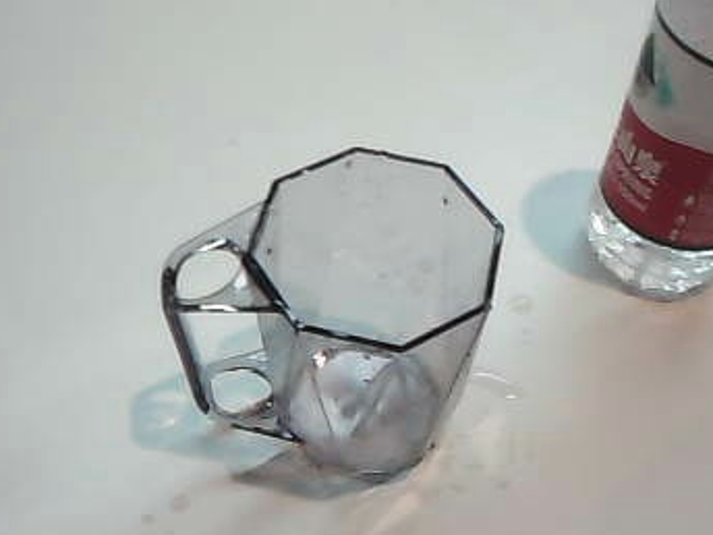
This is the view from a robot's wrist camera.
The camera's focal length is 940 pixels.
How far back from the lens is the spot at pixel (591, 86)? Round it.
about 20 inches
What's the camera depth reading for the spot at pixel (61, 509)? Round it.
about 14 inches
How far does the camera sit from the spot at pixel (691, 179)? Round it.
about 14 inches
distance from camera to the spot at pixel (502, 365)? Round it.
about 15 inches
What is the direct line distance between the spot at pixel (502, 365) and the spot at pixel (61, 509)? Round it.
about 7 inches
closest to cam between the spot at pixel (202, 38) and the spot at pixel (13, 467)?
the spot at pixel (13, 467)
